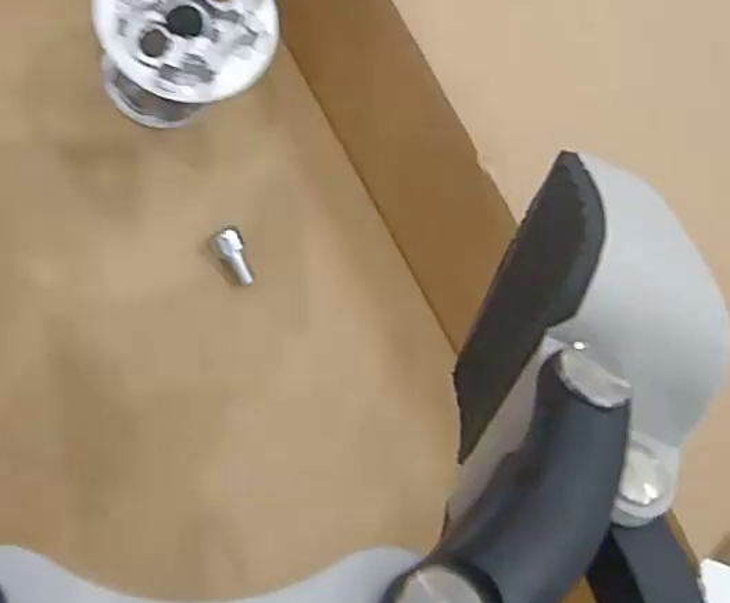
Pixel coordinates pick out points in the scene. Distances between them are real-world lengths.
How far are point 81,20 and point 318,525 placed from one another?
207 millimetres

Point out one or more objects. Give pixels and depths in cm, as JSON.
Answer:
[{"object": "cardboard box", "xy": [21, 174], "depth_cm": 22.2}, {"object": "hub", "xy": [183, 28], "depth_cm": 18.8}, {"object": "small bolt", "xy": [228, 253], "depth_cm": 25.1}]

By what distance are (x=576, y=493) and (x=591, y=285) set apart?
0.99 inches

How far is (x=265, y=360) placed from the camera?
26.0 centimetres

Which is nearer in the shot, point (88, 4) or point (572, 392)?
point (572, 392)

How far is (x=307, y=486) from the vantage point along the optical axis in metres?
0.267

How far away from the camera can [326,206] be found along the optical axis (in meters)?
0.269

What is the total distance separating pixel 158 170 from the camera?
0.795 feet

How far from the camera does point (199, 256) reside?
25.0 cm

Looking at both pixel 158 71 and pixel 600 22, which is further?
pixel 600 22

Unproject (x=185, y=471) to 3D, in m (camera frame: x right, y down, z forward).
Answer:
(-0.064, 0.060, 0.248)

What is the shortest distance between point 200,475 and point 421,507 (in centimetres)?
8.6

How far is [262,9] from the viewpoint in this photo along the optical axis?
196 millimetres

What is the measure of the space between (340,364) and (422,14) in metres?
0.134

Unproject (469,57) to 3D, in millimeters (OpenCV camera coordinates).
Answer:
(35, -77, 220)

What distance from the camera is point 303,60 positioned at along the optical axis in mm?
257

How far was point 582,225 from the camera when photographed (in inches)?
3.79

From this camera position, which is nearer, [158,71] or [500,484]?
[500,484]
